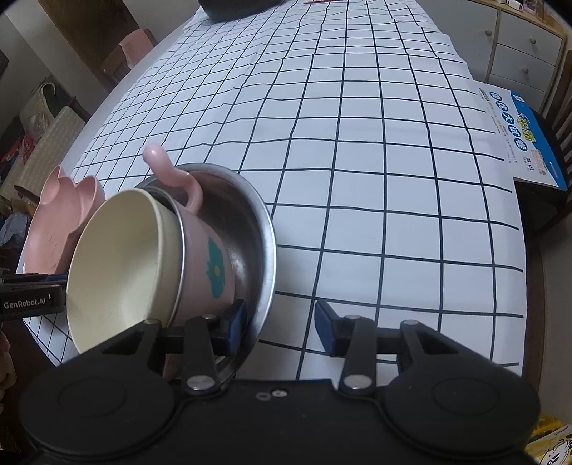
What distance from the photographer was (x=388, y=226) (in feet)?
0.64

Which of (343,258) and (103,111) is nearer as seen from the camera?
(343,258)

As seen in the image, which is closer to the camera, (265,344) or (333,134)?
(265,344)

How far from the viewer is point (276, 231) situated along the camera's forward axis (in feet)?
0.71

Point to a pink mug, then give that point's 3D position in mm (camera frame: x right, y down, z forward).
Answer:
(207,264), at (-37, 10, 128)

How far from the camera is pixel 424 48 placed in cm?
28.0

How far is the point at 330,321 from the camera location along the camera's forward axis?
101mm

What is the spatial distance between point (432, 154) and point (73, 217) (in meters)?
0.42

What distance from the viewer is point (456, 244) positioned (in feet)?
0.57

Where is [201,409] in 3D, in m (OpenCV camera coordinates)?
(-0.017, 0.035, 0.047)

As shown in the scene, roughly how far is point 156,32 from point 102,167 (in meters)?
1.18

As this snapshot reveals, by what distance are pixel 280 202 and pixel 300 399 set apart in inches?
7.49

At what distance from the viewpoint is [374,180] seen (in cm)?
21.3

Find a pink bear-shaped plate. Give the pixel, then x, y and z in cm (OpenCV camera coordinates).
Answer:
(60,222), at (-32.2, -3.2, 28.8)

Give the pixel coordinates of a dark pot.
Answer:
(232, 7)

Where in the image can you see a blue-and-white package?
(518, 132)

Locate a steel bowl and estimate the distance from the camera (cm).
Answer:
(250, 222), 16.4 cm

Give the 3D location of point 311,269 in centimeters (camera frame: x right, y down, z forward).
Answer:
(2.3, 1.9, 19.7)

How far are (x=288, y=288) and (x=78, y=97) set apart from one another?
2364 millimetres

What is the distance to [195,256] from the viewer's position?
0.12 metres

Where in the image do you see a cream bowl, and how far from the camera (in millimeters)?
(121,258), 160 millimeters

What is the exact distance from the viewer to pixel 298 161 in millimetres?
242

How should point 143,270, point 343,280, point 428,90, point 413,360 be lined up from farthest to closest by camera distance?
point 428,90
point 343,280
point 143,270
point 413,360
